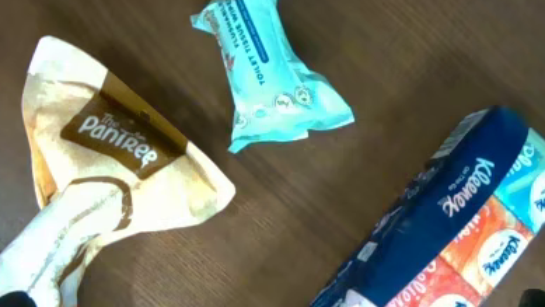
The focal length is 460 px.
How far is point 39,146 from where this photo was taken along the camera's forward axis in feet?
0.931

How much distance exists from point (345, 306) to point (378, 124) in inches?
5.45

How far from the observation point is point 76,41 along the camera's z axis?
0.323m

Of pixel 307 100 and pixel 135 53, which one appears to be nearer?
pixel 307 100

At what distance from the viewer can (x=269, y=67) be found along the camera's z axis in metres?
0.282

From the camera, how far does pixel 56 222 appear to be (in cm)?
25.9

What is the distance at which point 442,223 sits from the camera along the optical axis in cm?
27.5

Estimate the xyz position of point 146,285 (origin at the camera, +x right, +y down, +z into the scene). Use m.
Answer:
(-0.085, 0.089, 0.310)

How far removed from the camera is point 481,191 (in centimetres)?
27.9

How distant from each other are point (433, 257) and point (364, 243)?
0.183ft

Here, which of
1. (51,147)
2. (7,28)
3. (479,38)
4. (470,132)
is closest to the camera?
(51,147)

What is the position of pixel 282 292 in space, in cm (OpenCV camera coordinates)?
(0.7, 9.7, 31.8)

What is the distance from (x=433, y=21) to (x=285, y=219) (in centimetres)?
19.2

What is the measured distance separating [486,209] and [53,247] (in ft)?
0.854

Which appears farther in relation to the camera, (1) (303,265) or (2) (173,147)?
(1) (303,265)

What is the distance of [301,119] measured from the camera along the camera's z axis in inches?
11.37

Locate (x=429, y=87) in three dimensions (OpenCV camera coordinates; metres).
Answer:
(0.121, -0.051, 0.345)

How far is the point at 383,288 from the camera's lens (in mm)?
266

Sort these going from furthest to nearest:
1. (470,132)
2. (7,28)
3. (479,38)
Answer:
1. (479,38)
2. (7,28)
3. (470,132)

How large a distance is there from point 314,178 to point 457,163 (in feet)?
0.323

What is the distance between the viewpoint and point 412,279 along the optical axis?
26.8cm

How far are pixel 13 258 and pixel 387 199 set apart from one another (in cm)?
24.2

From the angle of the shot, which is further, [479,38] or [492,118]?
[479,38]
